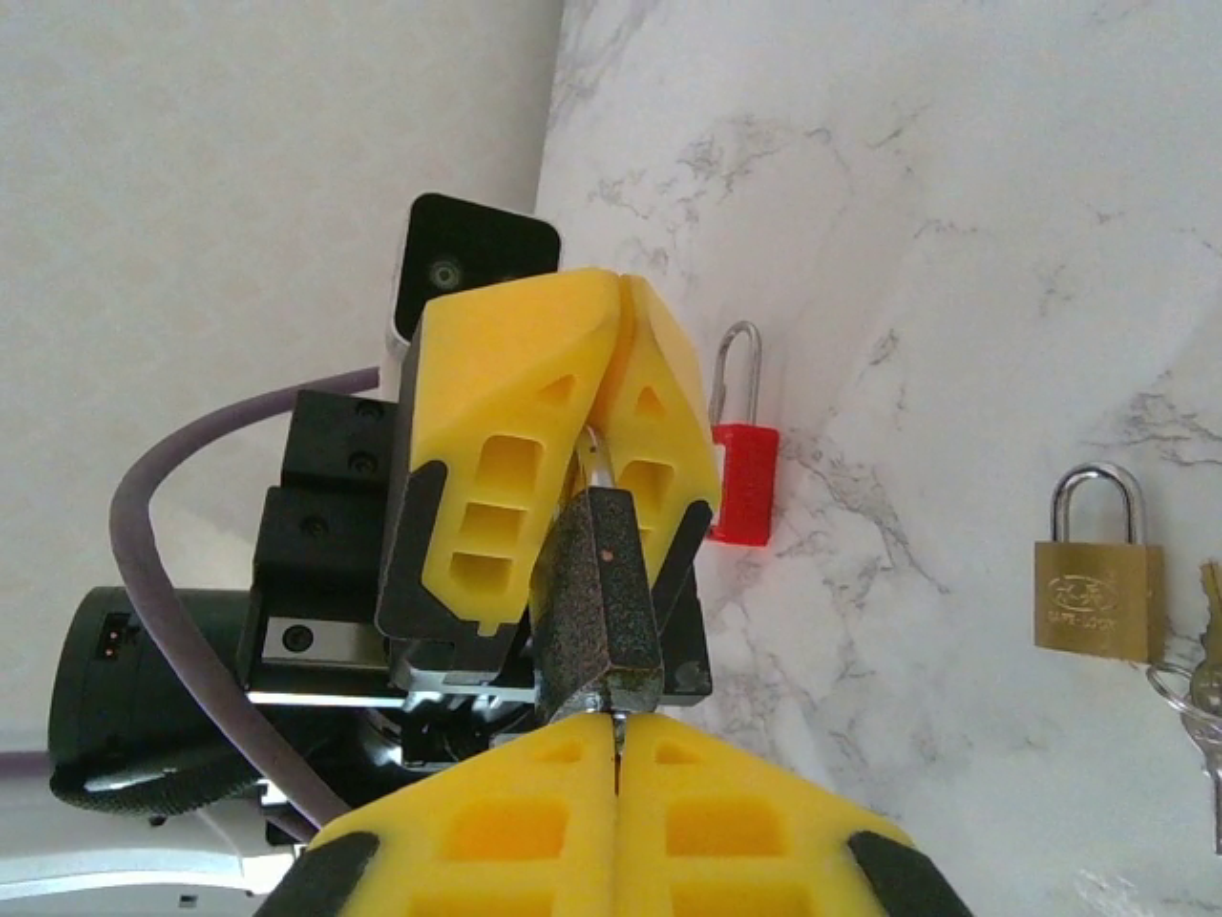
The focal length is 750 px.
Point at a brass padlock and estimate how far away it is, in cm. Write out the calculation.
Position in the image: (1096, 591)
Opposite edges: (1099, 463), (1099, 656)
Apparent size = 656 − 463 = 193 px
True size ≈ 4.2 cm
Depth = focal length × true size / apparent size = 750 × 4.2 / 193 = 16.3 cm
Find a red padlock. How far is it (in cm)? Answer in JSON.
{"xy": [749, 447], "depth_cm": 28.0}
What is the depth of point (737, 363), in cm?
31.8
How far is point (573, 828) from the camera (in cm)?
6.5
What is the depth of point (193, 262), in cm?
62.4
